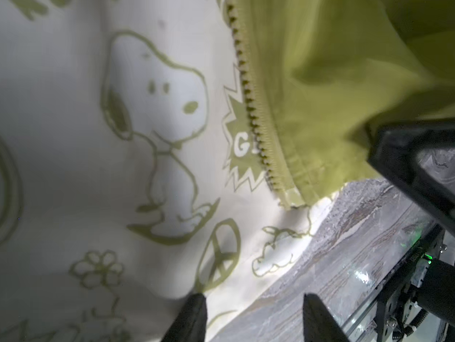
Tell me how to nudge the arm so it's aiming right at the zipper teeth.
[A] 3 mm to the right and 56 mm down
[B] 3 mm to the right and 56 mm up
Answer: B
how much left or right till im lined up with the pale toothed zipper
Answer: 12 mm to the right
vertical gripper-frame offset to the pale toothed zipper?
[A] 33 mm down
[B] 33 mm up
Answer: B
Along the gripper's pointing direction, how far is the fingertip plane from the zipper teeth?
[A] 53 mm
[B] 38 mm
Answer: B
